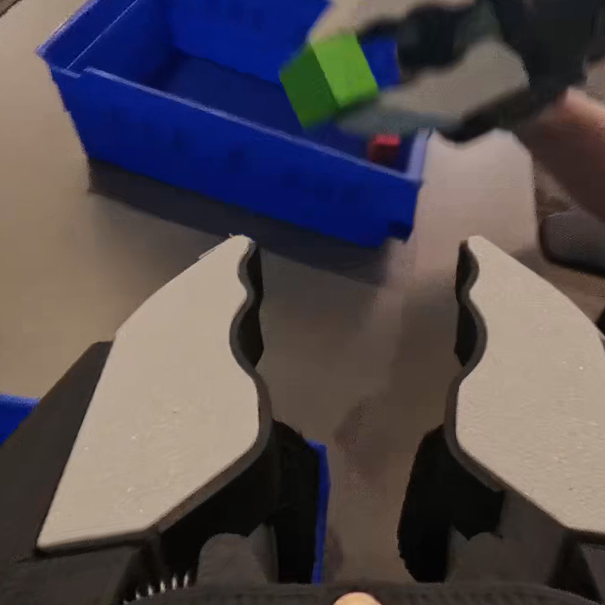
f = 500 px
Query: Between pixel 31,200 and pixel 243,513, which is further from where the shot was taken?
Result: Pixel 31,200.
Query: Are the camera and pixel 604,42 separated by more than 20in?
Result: No.
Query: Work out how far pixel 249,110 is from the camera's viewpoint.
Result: 20.4in.
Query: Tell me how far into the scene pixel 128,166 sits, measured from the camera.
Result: 17.6in.
